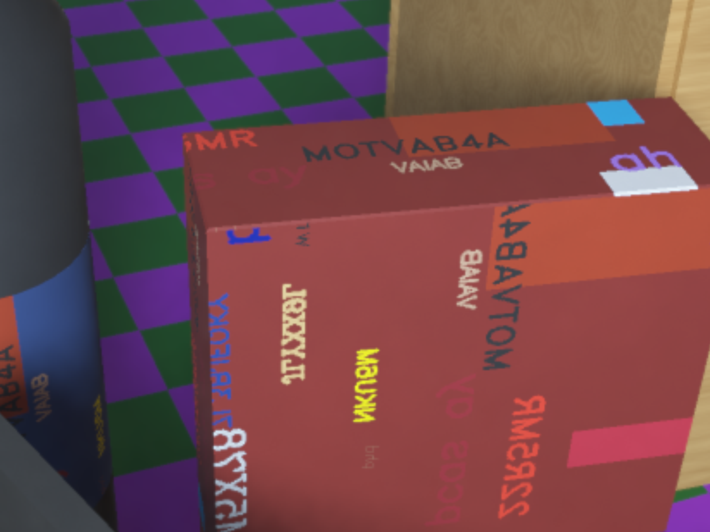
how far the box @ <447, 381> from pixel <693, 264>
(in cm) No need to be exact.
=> 9
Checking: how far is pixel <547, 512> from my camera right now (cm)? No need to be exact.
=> 48
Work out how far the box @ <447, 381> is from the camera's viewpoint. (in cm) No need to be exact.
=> 43
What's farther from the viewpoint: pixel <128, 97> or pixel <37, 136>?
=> pixel <128, 97>
